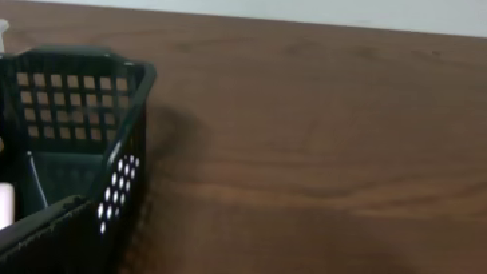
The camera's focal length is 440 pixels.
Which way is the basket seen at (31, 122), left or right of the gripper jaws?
My answer: left.
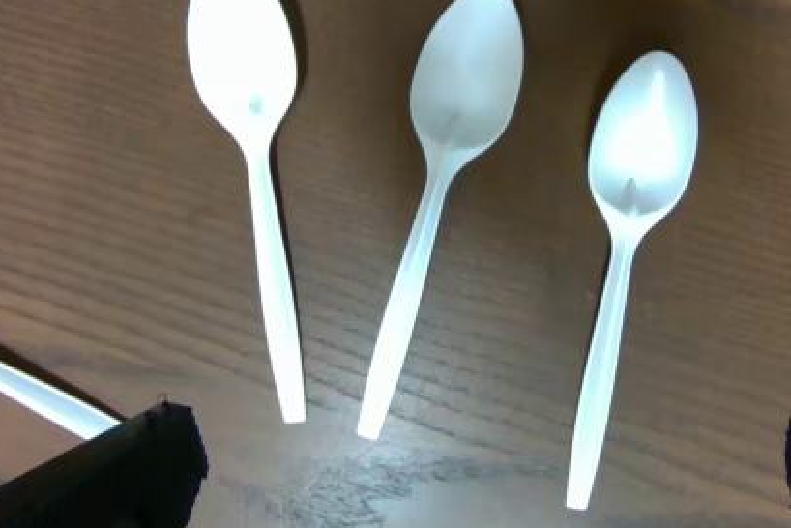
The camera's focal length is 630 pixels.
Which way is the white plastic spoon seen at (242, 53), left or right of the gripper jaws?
My answer: left.
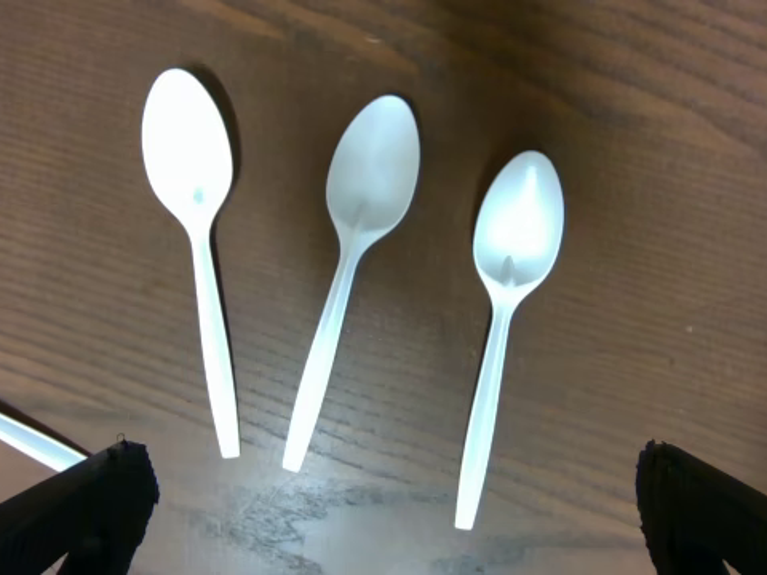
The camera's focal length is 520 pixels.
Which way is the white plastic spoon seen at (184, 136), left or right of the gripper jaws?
My answer: left.
